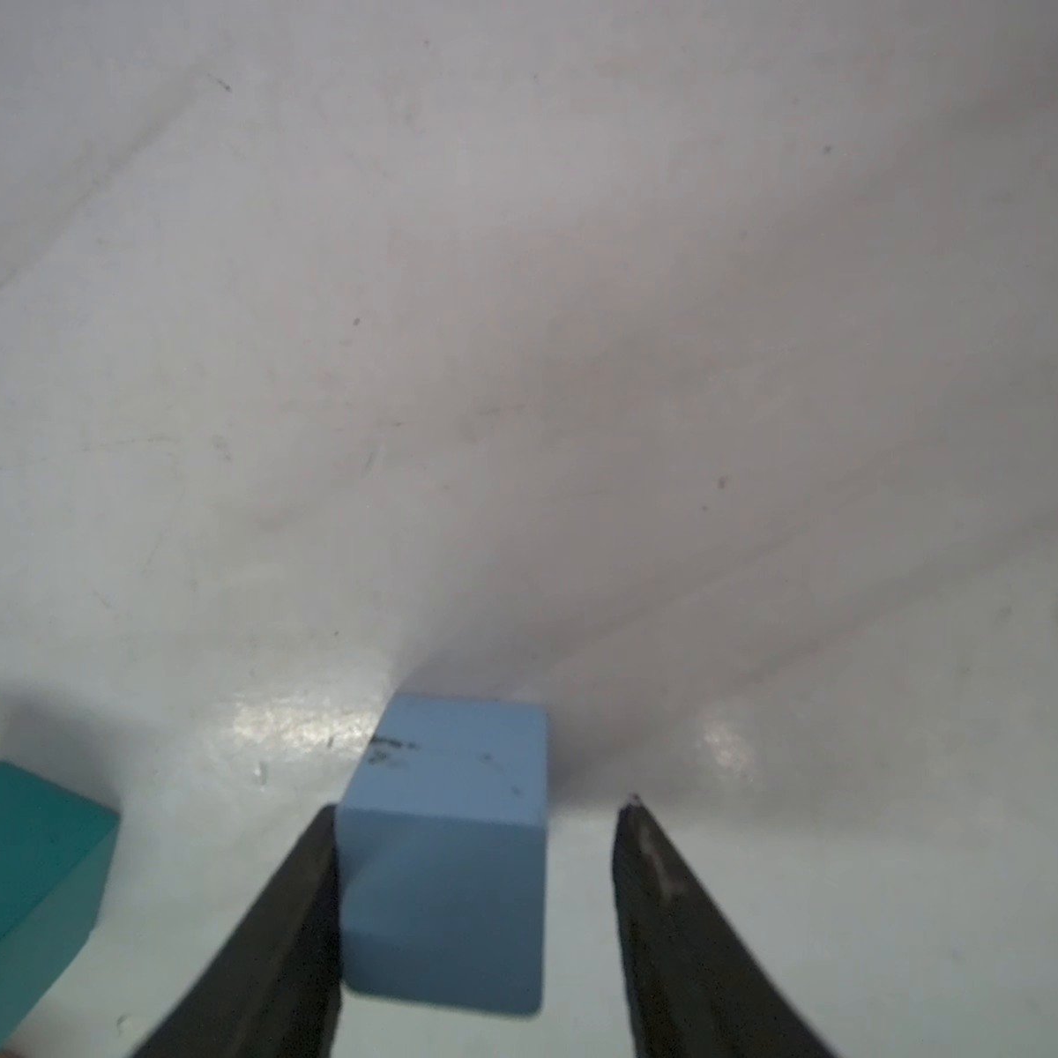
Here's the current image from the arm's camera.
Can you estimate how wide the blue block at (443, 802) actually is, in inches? 1.1in
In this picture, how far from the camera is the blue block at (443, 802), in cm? 8.4cm
